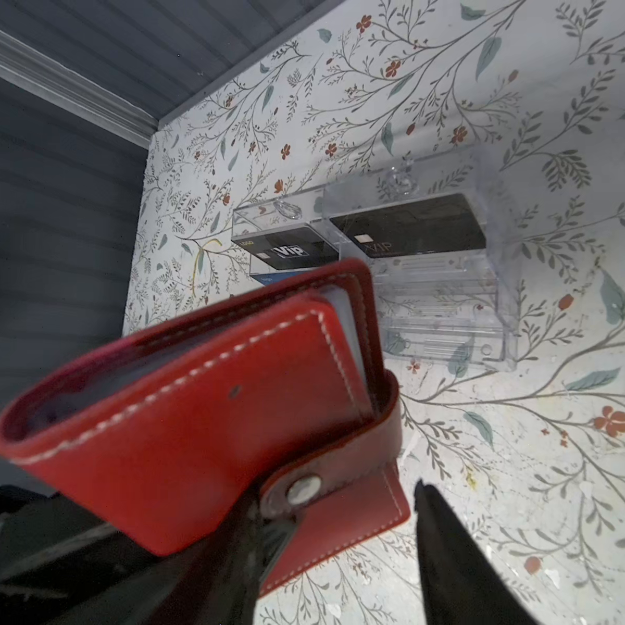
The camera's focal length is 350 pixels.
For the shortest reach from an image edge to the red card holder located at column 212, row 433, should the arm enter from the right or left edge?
left
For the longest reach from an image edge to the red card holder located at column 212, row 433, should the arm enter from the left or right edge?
right
